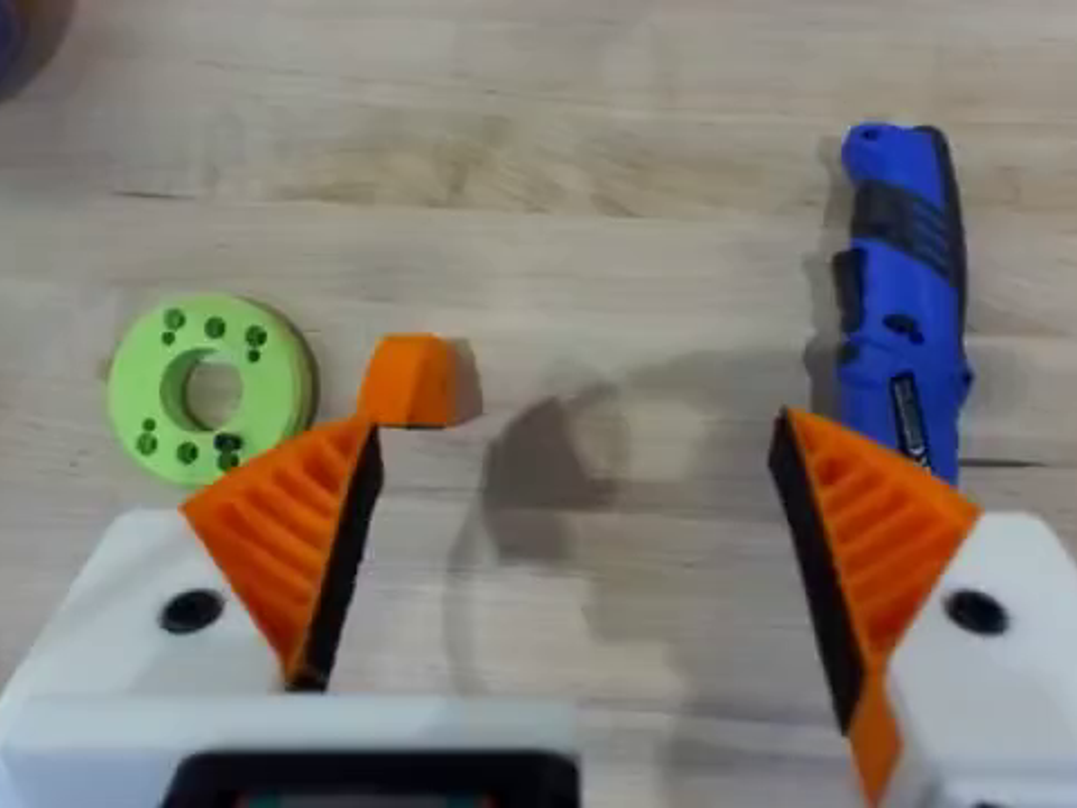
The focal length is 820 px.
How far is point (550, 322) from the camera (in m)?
0.382
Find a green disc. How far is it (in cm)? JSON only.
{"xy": [212, 326], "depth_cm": 37.2}
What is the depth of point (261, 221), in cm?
39.1
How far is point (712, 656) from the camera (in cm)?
37.1
